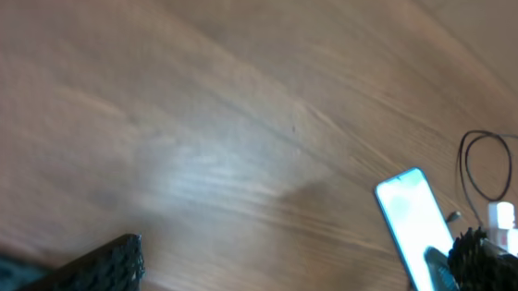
camera to the phone distance pls
A) 718 millimetres
B) 163 millimetres
C) 342 millimetres
D) 77 millimetres
C)
Can you see if the phone is left of the fingertips?
A) Yes
B) No
B)
